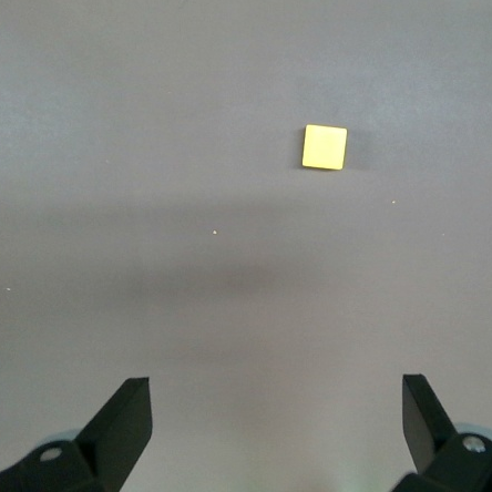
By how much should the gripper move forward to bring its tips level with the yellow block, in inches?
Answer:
15 in
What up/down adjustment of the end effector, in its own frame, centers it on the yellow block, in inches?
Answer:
Up by 5 in
